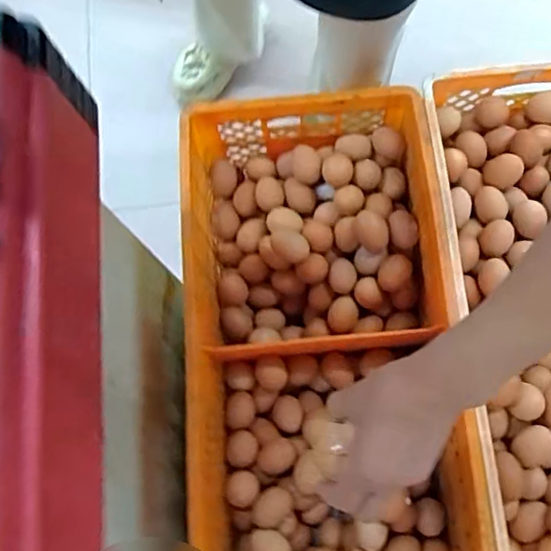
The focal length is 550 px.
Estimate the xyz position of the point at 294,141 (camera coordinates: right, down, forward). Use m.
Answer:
(0.030, -0.199, 0.823)

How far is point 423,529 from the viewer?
0.717 m

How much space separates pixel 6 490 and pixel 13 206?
170 mm

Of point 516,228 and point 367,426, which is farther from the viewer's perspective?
point 516,228

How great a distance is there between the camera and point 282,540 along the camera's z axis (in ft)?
2.339

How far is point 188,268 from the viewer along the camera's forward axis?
671 millimetres

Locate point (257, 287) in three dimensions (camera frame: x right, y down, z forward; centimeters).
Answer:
(-2.6, 1.8, 84.7)

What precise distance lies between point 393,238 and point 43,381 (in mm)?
527

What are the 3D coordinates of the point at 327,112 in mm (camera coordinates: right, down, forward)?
(71, -219, 741)

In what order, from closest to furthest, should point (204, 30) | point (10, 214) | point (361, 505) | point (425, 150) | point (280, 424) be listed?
point (10, 214) < point (361, 505) < point (425, 150) < point (280, 424) < point (204, 30)

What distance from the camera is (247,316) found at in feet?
2.705

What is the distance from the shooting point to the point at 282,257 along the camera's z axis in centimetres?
77.0

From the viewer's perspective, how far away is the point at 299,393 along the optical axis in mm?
831

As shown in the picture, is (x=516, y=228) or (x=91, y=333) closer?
(x=91, y=333)

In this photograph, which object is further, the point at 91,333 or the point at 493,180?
the point at 493,180

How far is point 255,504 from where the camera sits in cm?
71.7

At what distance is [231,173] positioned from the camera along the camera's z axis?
2.790ft

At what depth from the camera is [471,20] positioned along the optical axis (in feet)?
4.691

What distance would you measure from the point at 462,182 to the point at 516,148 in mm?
92

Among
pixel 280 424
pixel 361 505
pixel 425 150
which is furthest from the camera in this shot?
pixel 280 424

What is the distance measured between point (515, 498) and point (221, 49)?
0.955 metres

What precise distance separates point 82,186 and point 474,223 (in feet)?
1.690

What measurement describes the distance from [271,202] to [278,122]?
115mm
